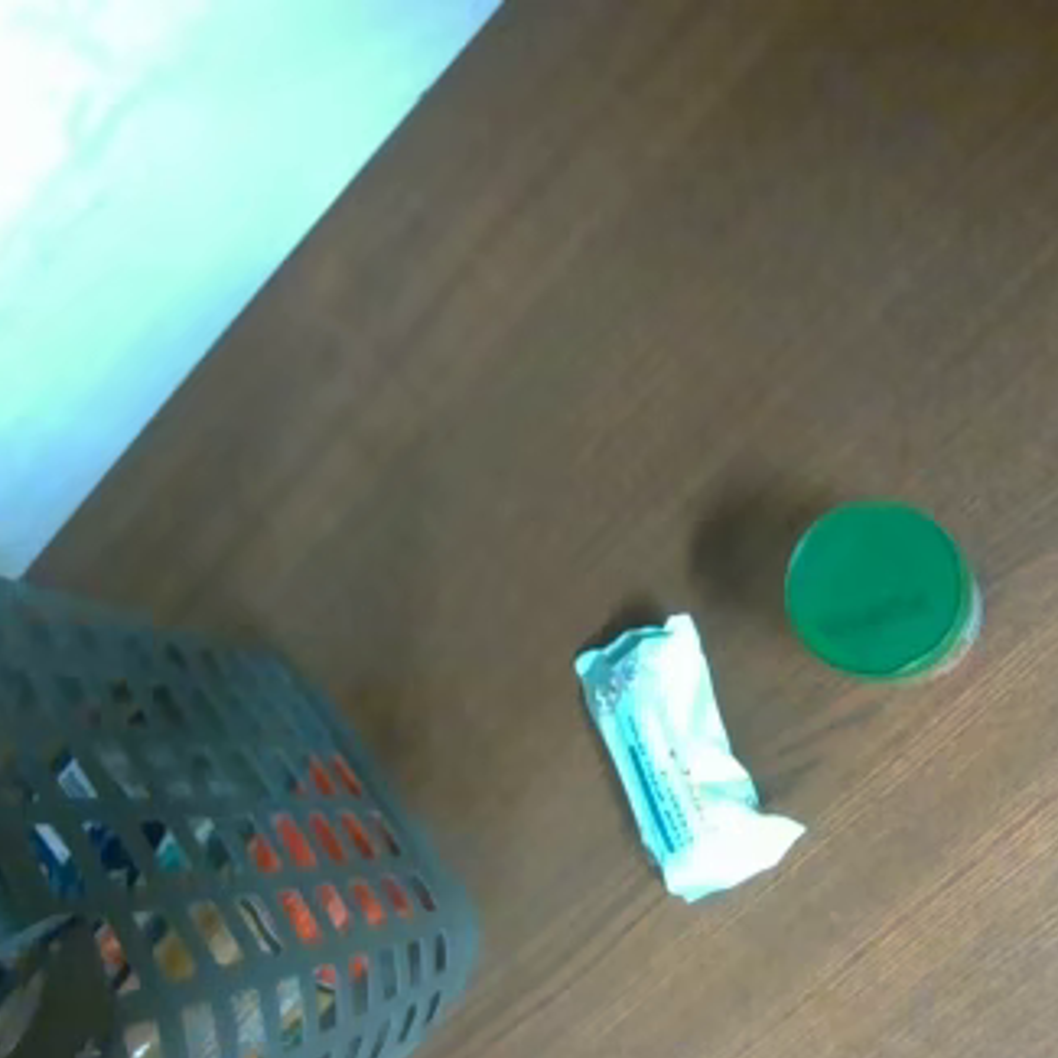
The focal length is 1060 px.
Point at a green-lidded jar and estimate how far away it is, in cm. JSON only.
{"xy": [880, 590], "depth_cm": 38.9}
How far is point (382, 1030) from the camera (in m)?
0.427
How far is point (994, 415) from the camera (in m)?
0.465
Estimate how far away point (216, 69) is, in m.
0.508
